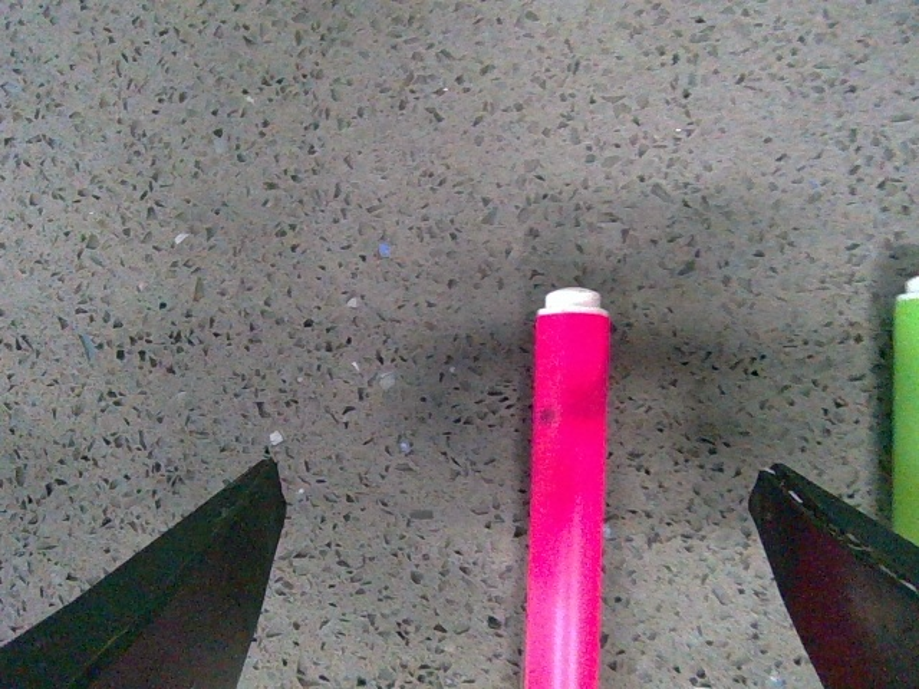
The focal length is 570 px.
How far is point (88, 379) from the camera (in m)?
0.137
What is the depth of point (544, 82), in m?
0.137
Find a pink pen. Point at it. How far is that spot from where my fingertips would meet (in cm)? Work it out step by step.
Where the fingertips would meet: at (504, 479), depth ≈ 10.0 cm
Pink pen: at (570, 490), depth ≈ 11.9 cm
Ahead = object depth - fingertip depth = 11.9 - 10.0 = 1.9 cm
Right of the fingertips ≈ 1.5 cm
Down from the fingertips ≈ 0.6 cm
Straight-line distance = sqrt(ahead^2 + right^2 + down^2) = sqrt(1.9^2 + 1.5^2 + 0.6^2) = 2.5 cm
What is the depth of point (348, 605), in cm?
13.0
